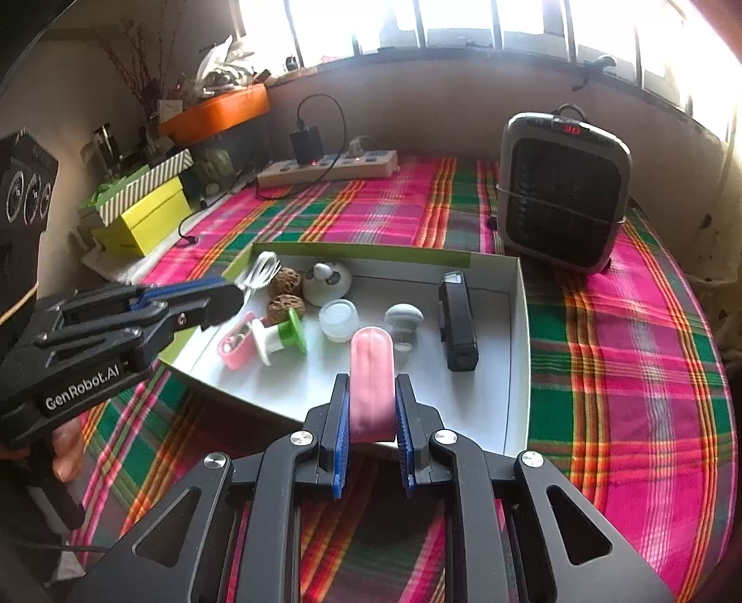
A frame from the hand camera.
Prompt: With x increasing rightward, is the step dx from the image centre to the grey heater positive? Answer in JSON.
Response: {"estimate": "yes"}

Prompt: If you counted objects on each side of the photo's vertical midline, which side's count, left or right, would leave out the grey heater? Answer in JSON.
Response: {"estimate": "left"}

Prompt: Were both items moved onto the same ray from the camera without changing their distances, which would be the occluded one, the power strip or the green-and-white spool? Answer in JSON.
Response: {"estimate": "the power strip"}

Prompt: If fog creeps into the image from the bottom edge, which of the power strip or the white round gadget is swallowed first? Answer in JSON.
Response: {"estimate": "the white round gadget"}

Prompt: With one ping from a sonar on the camera, would it pick up the echo off the grey knob before the one off the power strip? Answer in JSON.
Response: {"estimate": "yes"}

